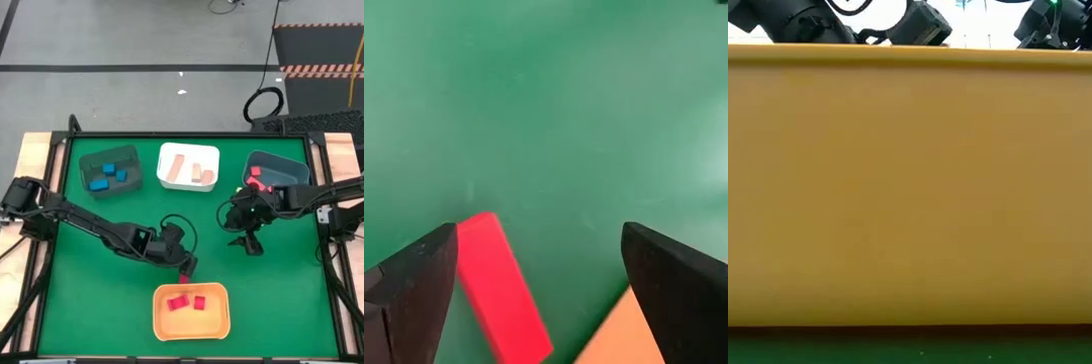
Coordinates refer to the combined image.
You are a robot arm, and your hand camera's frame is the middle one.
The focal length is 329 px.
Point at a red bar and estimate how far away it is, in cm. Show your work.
Location: (500, 288)
Edge pixels: (471, 304), (524, 281)
Span in the image = √((524 - 471)² + (304 - 281)²) = 58 px
Actual span ≈ 2.6 cm
Distance from the camera = focal length × actual span / span in the image = 329 × 2.6 / 58 = 14.7 cm
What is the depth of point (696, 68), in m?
0.246
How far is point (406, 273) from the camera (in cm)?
7.1
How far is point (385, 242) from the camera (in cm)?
13.3
